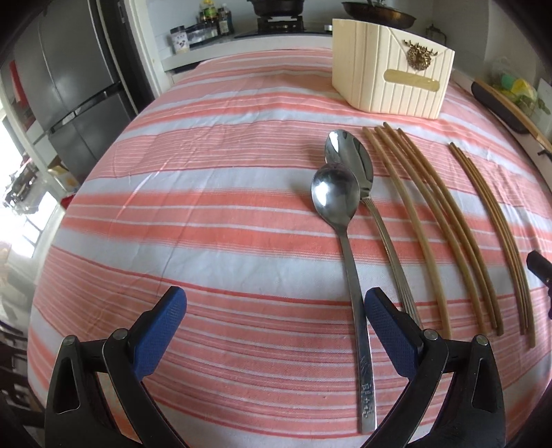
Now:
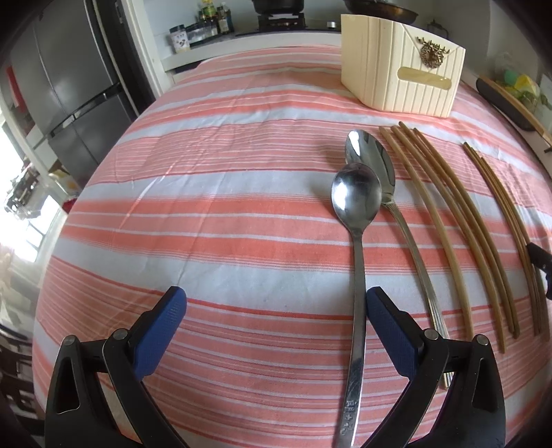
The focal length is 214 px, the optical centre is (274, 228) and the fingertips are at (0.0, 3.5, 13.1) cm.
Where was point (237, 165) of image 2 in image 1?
[225, 162]
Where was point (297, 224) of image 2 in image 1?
[275, 215]
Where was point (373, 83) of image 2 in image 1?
[359, 85]
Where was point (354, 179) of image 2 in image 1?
[335, 178]
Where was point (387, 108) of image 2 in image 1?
[374, 110]
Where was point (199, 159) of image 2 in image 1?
[191, 156]
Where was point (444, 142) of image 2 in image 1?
[429, 142]
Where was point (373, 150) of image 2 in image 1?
[351, 148]
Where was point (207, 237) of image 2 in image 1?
[193, 226]
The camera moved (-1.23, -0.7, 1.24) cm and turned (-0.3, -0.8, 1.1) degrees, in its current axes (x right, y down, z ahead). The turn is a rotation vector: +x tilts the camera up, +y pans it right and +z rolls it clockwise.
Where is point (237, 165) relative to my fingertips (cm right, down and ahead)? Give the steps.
Same point in image 1: (225, 162)
Lens distortion: too large to triangulate
Depth by eye ≈ 17.8 cm
Right of the camera ≈ -3.2 cm
Down from the camera ≈ -5.5 cm
From the fingertips = (right, down, depth) − fingertips = (-3.2, -5.5, 17.8) − (0.0, 3.5, 13.1) = (-3.2, -9.0, 4.7) cm
Between the fingers? no
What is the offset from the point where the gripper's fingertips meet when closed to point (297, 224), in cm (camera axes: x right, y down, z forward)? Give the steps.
Same point in image 1: (275, 215)
Lens distortion: small
Without the rotation = (275, 215) rotated by (0.3, 0.8, -1.1) degrees = (278, 214)
Shift in x = 278 − 297 = -19 px
Pixels from centre = 278 − 274 = 4 px
Depth = (focal length × move right − pixels from centre × move ahead) / shift = (214 × (-1.23) − 4 × 1.24) / (-19) = (-263.22 − 4.96) / (-19) = -268.18 / (-19) = 14.1 cm
Right of the camera = (x − centre x) × depth / focal length = (297 − 274) × 14.1 / 214 = 1.5 cm
Down from the camera = (y − centre y) × depth / focal length = (224 − 228) × 14.1 / 214 = -0.3 cm
From the fingertips = (right, down, depth) − fingertips = (1.5, -0.3, 14.1) − (0.0, 3.5, 13.1) = (1.5, -3.8, 1.0) cm
Between the fingers? no
